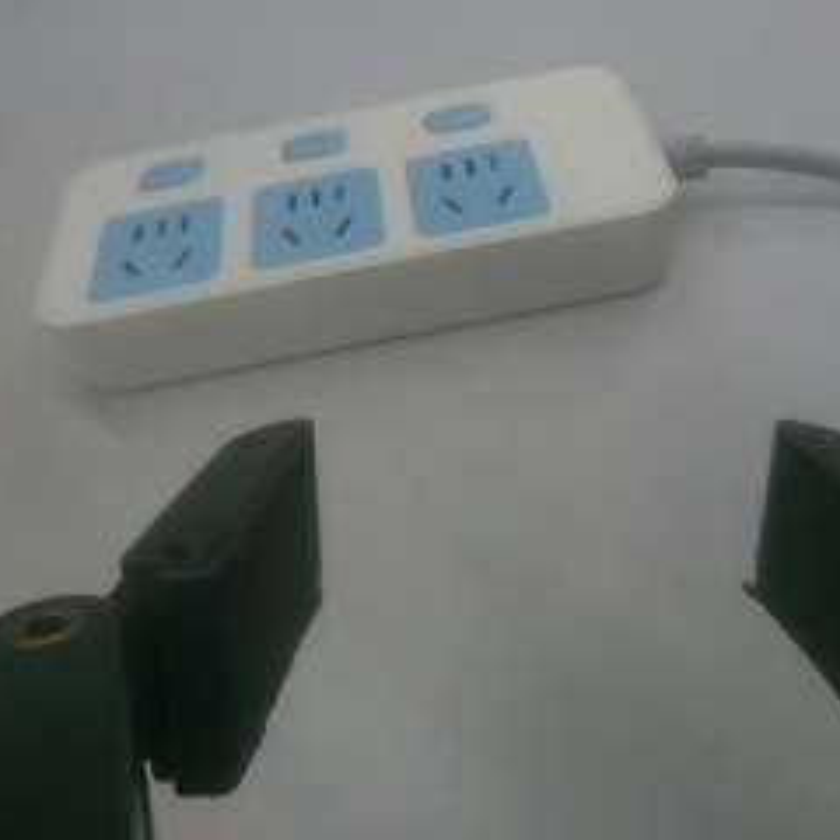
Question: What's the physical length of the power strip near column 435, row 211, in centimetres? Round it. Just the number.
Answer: 17

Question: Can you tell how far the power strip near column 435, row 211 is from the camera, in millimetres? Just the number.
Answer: 195

